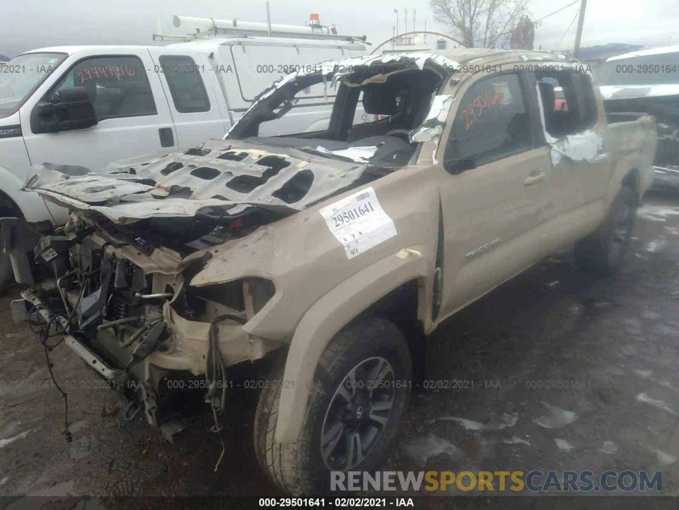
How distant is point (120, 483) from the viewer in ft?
8.09

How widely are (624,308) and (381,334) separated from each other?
2749 millimetres

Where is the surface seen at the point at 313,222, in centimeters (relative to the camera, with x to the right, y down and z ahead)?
(-10, -13, 207)

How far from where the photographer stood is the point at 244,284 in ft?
6.40

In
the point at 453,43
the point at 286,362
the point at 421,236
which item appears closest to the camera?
the point at 286,362

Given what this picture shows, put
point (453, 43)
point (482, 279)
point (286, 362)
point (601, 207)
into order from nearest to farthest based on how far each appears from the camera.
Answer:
point (286, 362) → point (482, 279) → point (601, 207) → point (453, 43)

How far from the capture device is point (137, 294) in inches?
81.4

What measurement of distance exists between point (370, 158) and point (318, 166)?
0.43 m

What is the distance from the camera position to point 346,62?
3455 millimetres

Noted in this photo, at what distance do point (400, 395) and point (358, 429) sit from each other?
287 mm

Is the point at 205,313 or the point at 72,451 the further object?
the point at 72,451

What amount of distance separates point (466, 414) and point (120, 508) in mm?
1802

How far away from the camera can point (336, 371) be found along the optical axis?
6.79ft

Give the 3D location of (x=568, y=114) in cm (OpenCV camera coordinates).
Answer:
(162, -99, 368)

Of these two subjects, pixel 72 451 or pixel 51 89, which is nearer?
pixel 72 451

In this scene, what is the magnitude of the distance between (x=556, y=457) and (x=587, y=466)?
141 millimetres

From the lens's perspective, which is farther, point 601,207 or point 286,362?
point 601,207

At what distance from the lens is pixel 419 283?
96.6 inches

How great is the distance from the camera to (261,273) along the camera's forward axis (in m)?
1.86

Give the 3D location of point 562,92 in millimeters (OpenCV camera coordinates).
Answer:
(1666, -1216, 3893)

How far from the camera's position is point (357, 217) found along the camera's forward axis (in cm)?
219

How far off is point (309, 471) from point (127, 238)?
3.95 ft

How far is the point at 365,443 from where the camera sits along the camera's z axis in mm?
2402
